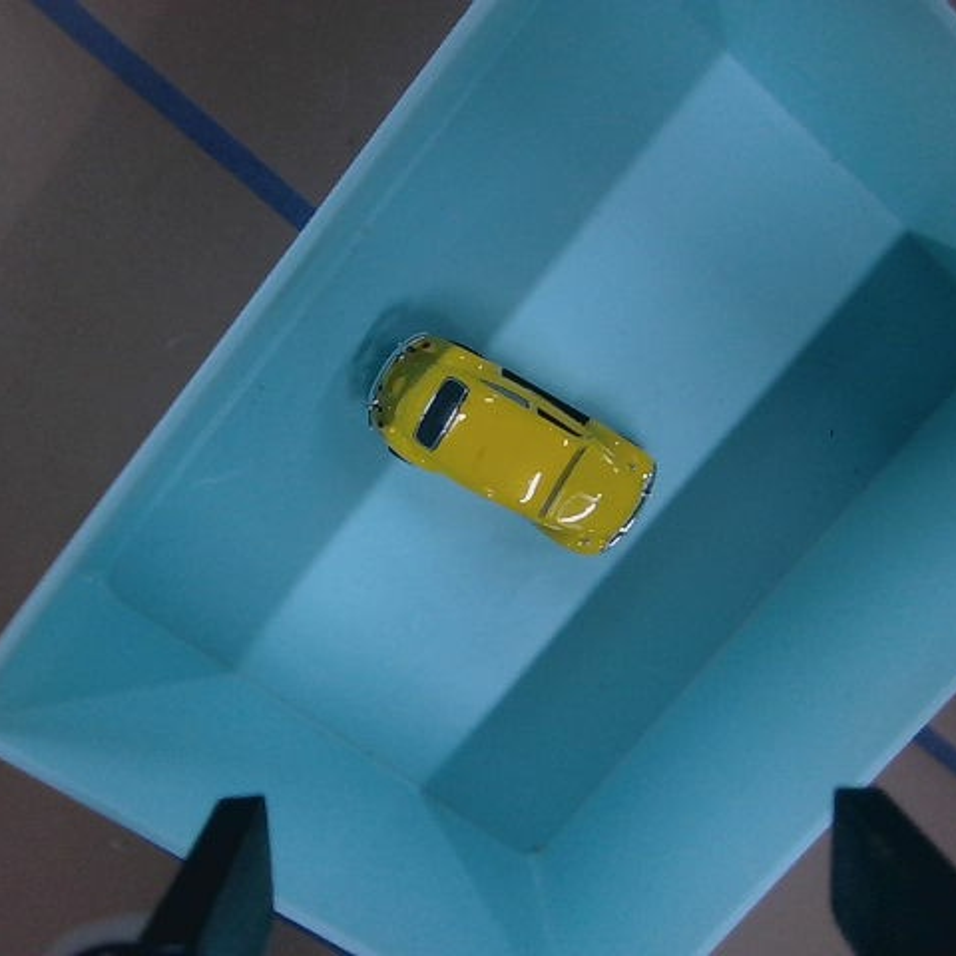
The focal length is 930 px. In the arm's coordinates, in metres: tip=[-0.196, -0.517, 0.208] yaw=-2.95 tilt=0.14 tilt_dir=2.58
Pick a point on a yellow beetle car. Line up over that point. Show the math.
Yellow beetle car: pixel (453, 413)
Spot straight below the gripper: (451, 516)
Error right in the picture ~ -0.001 m
Error up in the picture ~ 0.046 m
Picture right, in the arm's axes = (cos(yaw), sin(yaw)) = (cos(-2.95), sin(-2.95)) = (-0.982, -0.190)
Picture up, in the arm's axes = (-sin(yaw), cos(yaw)) = (0.190, -0.982)
Move = error right * picture right + error up * picture up = -0.001 * (-0.982, -0.190) + 0.046 * (0.190, -0.982) = (0.010, -0.045) m
New position = tip + move = (-0.196, -0.517) + (0.010, -0.045) = (-0.186, -0.562) m
Distance to move = sqrt(0.010**2 + (-0.045)**2) = 0.046 m
Already lined up (within 0.02 m)? 0.046 >= 0.02, so no
